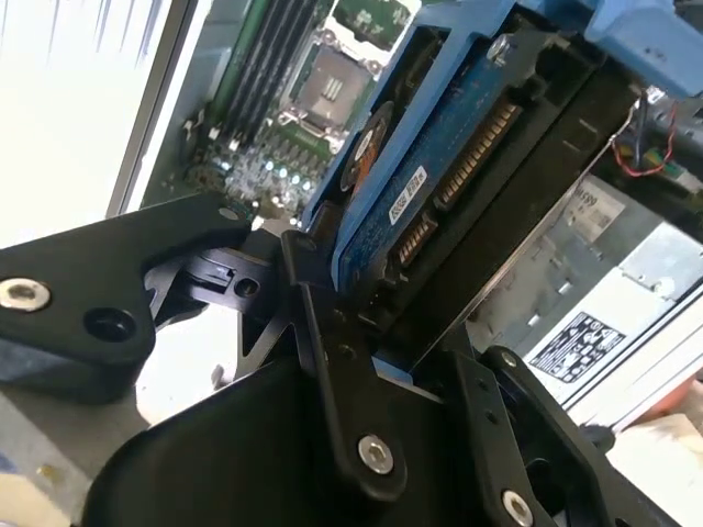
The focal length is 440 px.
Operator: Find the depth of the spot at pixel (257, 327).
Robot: approximately 0.111 meters
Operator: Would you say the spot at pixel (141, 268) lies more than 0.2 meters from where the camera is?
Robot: no
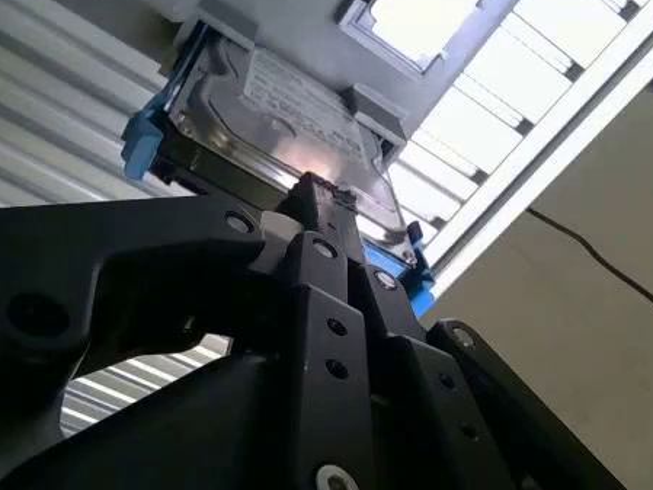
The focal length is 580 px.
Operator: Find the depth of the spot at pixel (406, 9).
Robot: approximately 0.289 meters
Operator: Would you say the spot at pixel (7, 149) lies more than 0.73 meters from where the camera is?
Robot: no
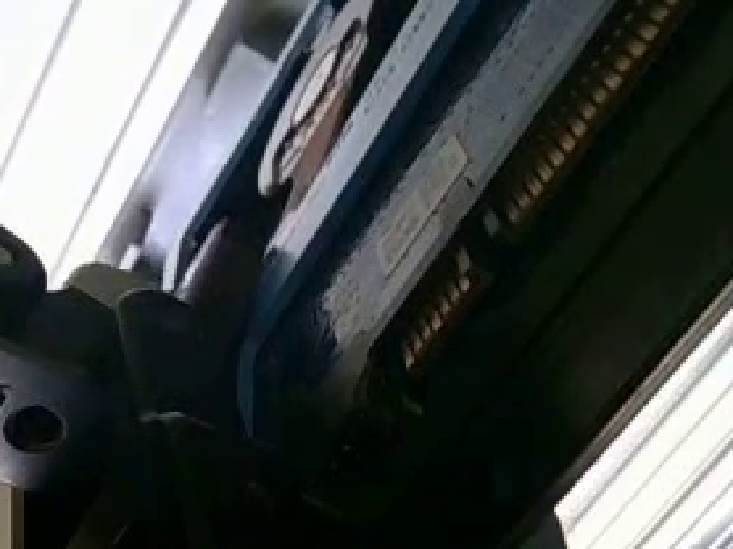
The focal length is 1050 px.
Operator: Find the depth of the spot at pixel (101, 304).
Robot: approximately 0.122 meters
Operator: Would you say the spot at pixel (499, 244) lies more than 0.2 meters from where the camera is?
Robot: no
